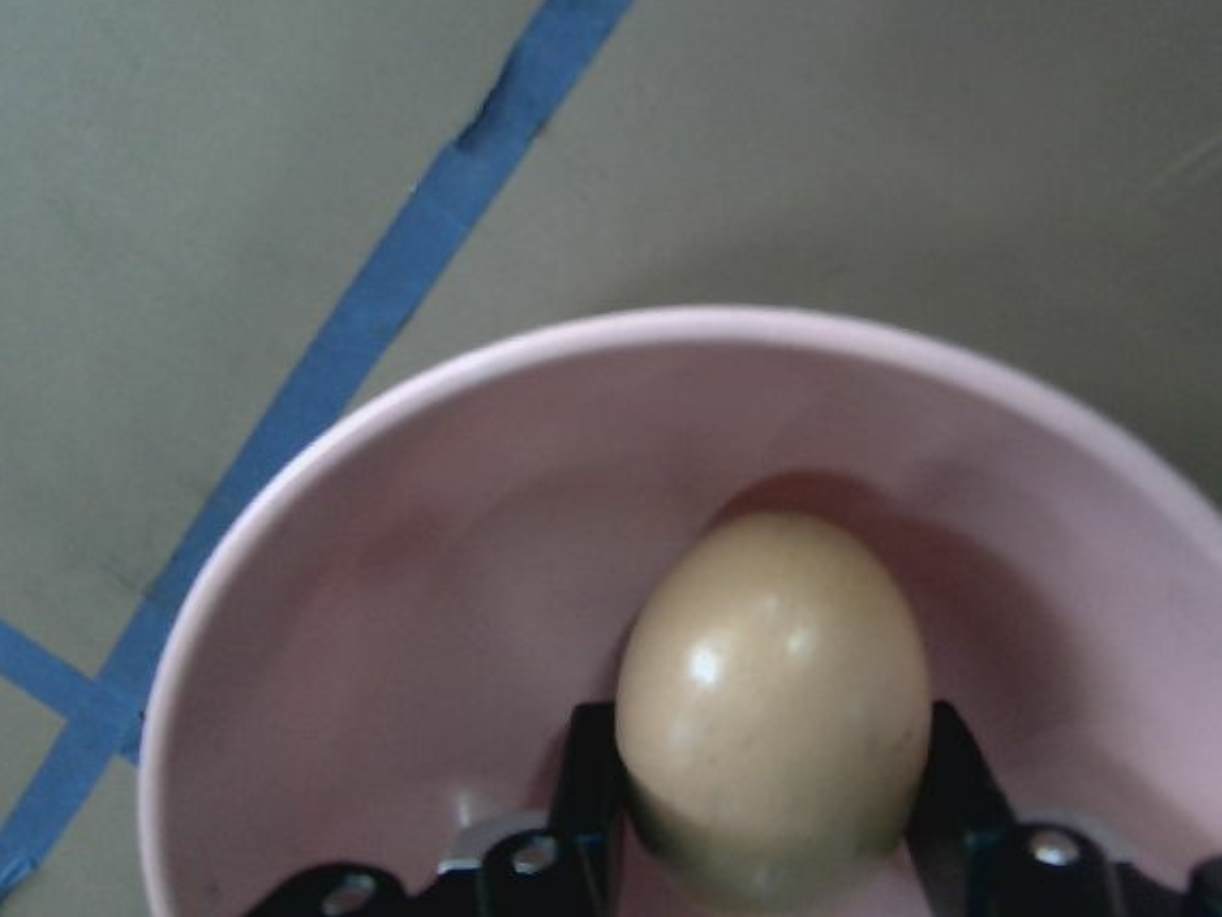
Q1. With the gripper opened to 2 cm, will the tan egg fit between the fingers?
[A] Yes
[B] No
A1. B

